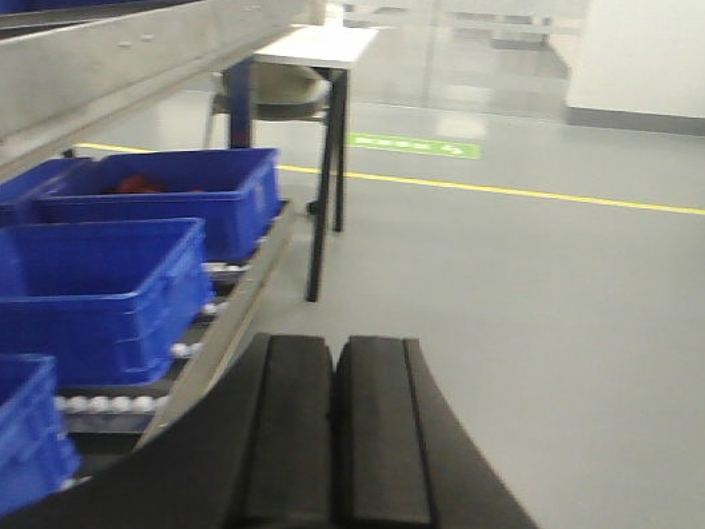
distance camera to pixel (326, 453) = 9 centimetres.
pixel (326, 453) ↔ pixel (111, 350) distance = 101 centimetres.
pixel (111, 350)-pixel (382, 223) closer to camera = Pixel (111, 350).
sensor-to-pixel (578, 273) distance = 234 centimetres.
